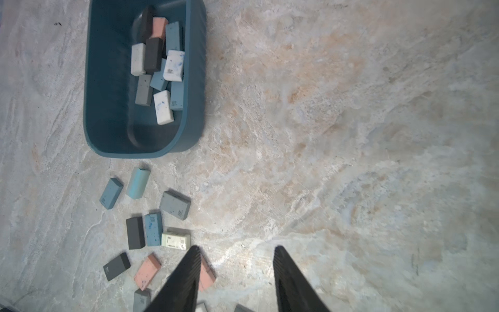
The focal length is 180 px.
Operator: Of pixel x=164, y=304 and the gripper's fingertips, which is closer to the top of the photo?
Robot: The gripper's fingertips
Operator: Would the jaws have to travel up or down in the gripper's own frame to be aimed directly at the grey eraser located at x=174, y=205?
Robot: Down
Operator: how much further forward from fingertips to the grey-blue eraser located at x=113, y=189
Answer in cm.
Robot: 17.4 cm
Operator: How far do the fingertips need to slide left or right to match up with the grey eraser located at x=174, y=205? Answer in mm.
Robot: 95 mm to the left
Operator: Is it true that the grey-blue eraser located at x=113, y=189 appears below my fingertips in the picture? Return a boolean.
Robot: False
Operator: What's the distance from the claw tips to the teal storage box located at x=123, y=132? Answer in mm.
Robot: 275 mm
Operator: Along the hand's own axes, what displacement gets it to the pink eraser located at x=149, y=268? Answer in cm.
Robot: 13.4 cm to the left, 17.1 cm down, 10.2 cm forward
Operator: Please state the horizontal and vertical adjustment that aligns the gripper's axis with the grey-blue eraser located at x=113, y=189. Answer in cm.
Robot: 20.9 cm to the left, 8.9 cm down
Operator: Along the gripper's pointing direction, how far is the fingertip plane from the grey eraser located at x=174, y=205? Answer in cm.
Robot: 13.6 cm
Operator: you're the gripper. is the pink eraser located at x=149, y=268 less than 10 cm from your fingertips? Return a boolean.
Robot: False
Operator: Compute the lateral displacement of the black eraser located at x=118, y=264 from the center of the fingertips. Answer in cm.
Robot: 19.3 cm to the left
